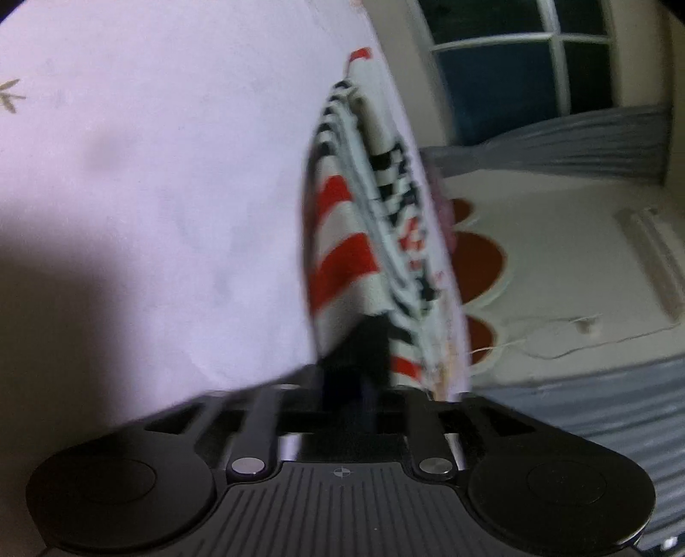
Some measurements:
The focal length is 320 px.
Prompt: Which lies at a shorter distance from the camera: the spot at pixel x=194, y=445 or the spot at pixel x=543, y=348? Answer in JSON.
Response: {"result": "spot at pixel x=194, y=445"}

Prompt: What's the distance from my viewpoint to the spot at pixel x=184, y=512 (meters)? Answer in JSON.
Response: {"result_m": 0.04}

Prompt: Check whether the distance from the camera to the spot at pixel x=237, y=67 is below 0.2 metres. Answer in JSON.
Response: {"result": true}

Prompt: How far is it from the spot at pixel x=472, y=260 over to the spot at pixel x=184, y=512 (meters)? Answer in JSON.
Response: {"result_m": 2.03}

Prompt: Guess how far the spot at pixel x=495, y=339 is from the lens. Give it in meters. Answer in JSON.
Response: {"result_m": 1.49}

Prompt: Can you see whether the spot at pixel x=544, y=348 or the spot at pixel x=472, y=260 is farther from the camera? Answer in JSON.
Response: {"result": "spot at pixel x=472, y=260"}

